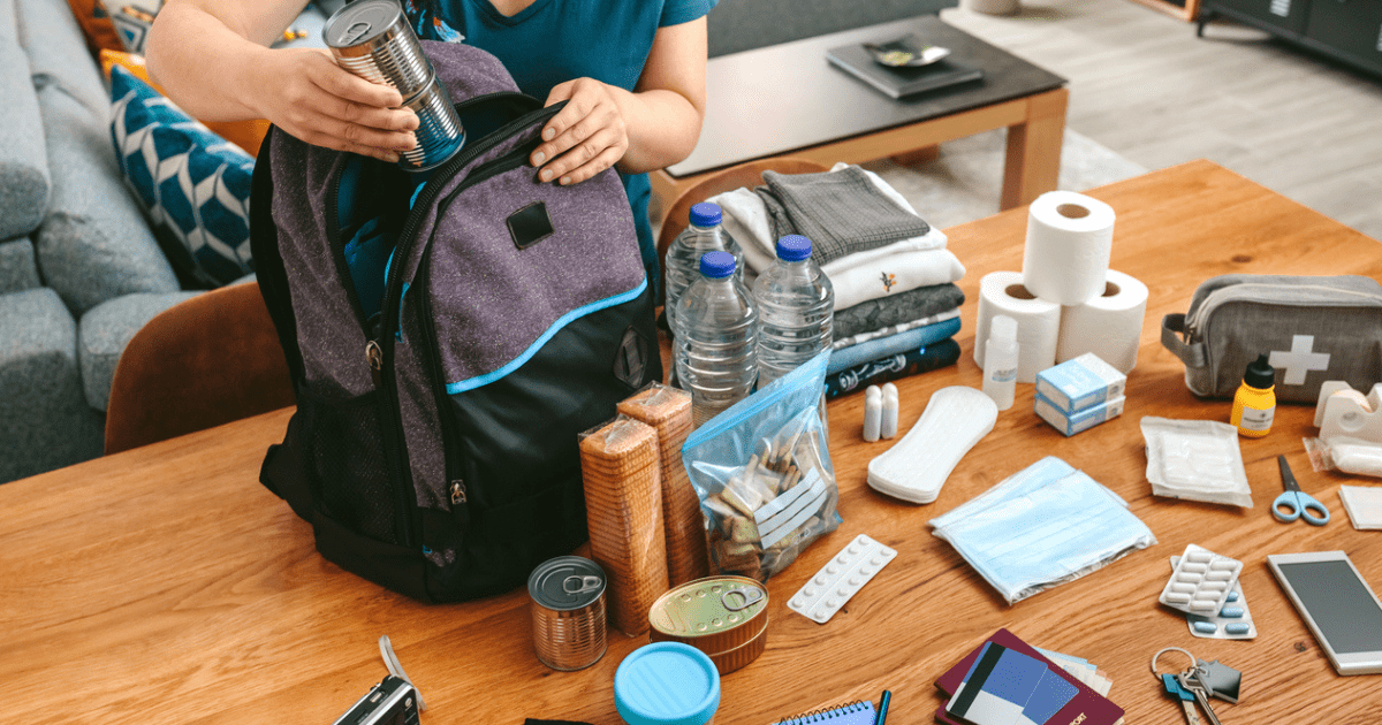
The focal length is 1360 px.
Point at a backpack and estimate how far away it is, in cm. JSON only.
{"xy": [445, 344], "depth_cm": 116.4}
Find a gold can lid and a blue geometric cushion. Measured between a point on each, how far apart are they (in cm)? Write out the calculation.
Gold can lid: pixel (710, 607), depth ≈ 119.9 cm
Blue geometric cushion: pixel (182, 181), depth ≈ 225.6 cm
Gap in the image plane ≈ 100.2 cm
Depth gap = 225.6 − 119.9 = 105.7 cm
Straight-line distance = √(gap in the image plane² + depth gap²) = √(100.2² + 105.7²) = 145.6 cm
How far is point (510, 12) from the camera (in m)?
1.409
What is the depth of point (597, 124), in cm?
126.2
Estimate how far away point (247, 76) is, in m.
1.214
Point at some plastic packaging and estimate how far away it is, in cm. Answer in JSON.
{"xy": [767, 477], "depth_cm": 125.1}
